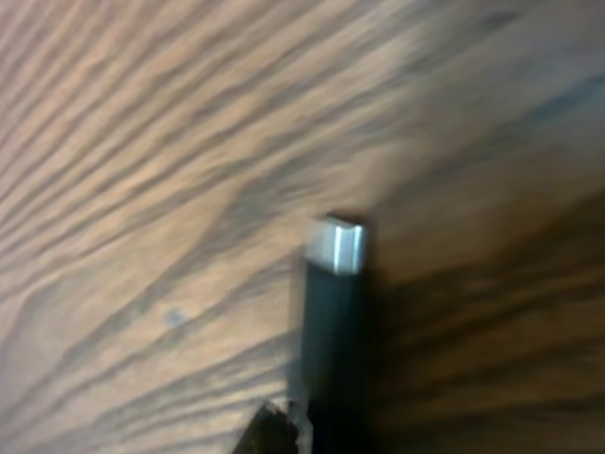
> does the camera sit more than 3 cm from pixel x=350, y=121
yes
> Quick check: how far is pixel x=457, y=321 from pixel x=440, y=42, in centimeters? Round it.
4 cm
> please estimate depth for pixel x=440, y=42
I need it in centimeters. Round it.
6 cm
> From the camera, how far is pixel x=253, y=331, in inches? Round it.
4 in
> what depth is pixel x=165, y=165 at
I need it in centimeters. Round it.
10 cm
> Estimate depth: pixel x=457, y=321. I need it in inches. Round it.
3 in
